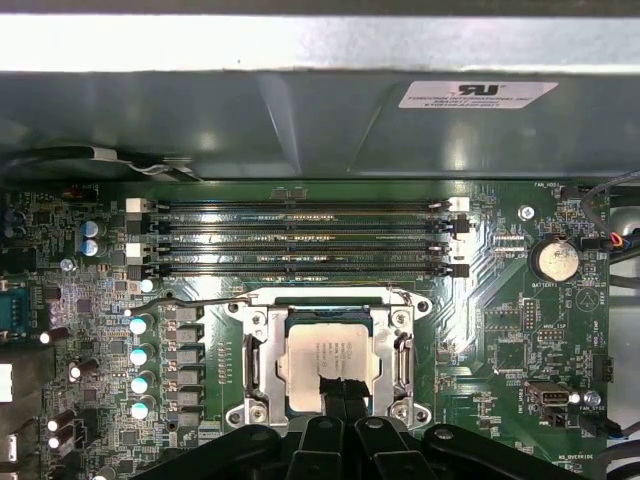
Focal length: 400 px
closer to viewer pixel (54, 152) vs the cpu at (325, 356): Pixel (54, 152)
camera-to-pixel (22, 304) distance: 20 centimeters
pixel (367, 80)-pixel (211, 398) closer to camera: Pixel (367, 80)
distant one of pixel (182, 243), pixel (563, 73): Pixel (182, 243)
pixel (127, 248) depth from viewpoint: 18 centimeters
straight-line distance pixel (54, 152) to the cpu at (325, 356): 14 centimeters
